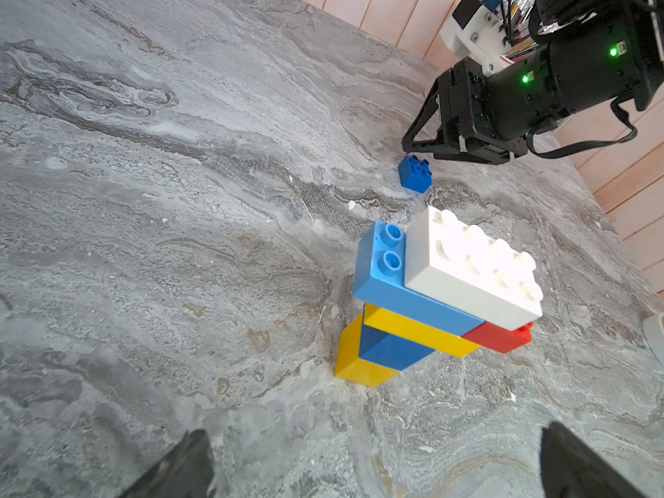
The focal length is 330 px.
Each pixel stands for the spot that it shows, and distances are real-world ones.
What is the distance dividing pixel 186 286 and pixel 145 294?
22mm

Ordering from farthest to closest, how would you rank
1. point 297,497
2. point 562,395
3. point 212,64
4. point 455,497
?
1. point 212,64
2. point 562,395
3. point 455,497
4. point 297,497

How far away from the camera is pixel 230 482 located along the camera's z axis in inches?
7.15

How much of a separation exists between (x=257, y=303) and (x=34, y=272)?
0.378ft

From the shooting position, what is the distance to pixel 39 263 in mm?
205

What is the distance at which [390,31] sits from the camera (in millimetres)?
571

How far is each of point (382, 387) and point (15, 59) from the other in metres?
0.338

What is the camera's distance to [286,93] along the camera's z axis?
14.63 inches

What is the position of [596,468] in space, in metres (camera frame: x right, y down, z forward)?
(0.059, 0.046, 0.067)

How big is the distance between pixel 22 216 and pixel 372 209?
9.58 inches

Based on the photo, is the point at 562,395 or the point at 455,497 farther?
the point at 562,395

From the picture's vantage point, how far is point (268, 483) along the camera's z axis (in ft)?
0.613

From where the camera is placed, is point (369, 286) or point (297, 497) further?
point (297, 497)

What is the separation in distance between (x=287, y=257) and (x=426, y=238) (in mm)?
154

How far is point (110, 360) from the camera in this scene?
0.192 meters

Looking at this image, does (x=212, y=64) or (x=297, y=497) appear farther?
(x=212, y=64)

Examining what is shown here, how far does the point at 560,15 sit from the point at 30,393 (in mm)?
366

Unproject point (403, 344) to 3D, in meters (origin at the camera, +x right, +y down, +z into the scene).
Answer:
(0.038, 0.047, 0.171)

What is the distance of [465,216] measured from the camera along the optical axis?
15.42 inches

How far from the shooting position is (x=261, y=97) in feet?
1.150

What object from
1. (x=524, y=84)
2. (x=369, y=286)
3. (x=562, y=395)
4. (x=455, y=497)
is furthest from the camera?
(x=562, y=395)

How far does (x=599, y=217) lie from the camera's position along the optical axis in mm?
567

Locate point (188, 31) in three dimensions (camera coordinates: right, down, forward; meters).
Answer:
(-0.141, -0.205, 0.360)
